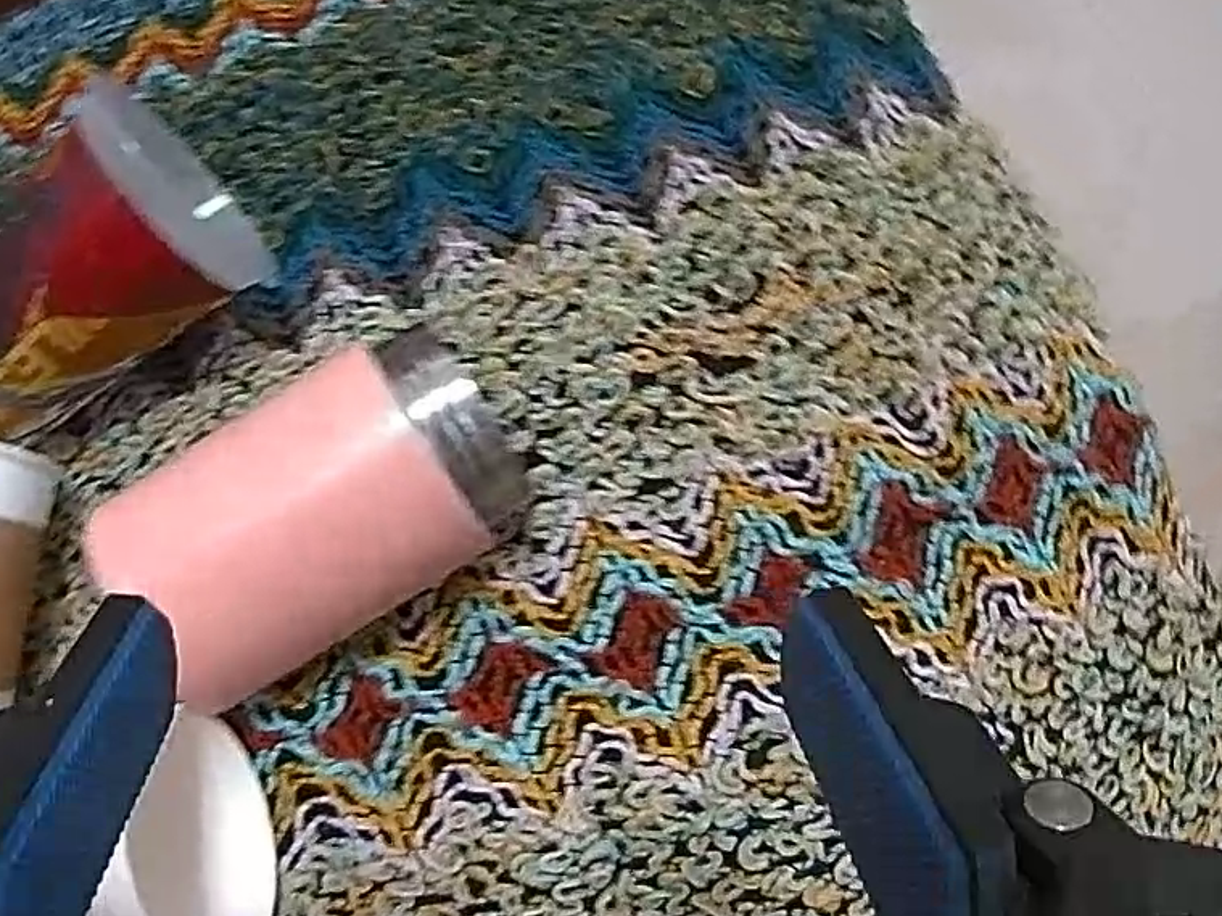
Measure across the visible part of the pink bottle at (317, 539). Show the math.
Actual size: about 6.2 cm
Edge pixels: (239, 416), (369, 621)
Size in the image = sqrt((369 - 239)^2 + (621 - 416)^2) = 243 px
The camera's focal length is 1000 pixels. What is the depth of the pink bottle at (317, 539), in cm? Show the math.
Distance from the camera = focal length * actual size / size in the image = 1000 * 6.2 / 243 = 25.5 cm
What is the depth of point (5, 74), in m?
0.404
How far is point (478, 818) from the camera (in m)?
0.250
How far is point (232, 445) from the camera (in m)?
0.244
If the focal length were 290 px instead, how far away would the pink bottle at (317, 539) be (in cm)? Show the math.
Distance from the camera = focal length * actual size / size in the image = 290 * 6.2 / 243 = 7.4 cm
